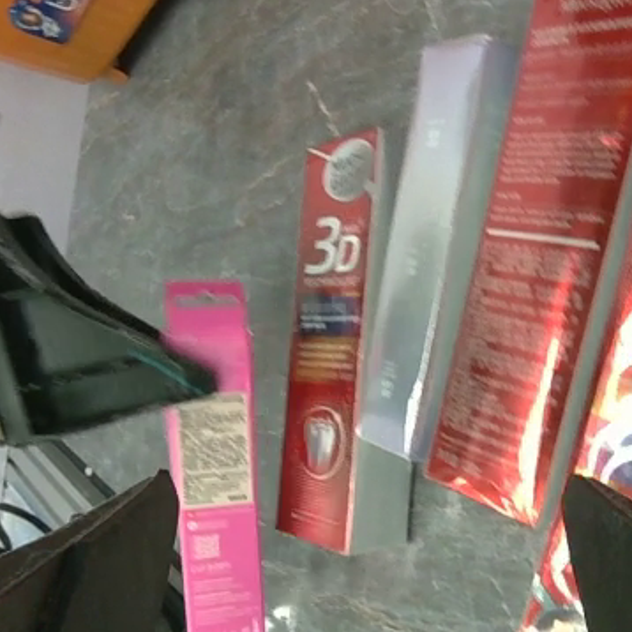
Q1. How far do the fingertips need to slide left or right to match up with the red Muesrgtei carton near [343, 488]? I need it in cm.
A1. left 1.4 cm

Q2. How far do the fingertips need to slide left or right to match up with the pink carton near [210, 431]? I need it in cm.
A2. left 7.4 cm

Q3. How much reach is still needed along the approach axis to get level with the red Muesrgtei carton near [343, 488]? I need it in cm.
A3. approx. 9.6 cm

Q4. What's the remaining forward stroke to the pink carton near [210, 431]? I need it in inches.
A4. approx. 4.5 in

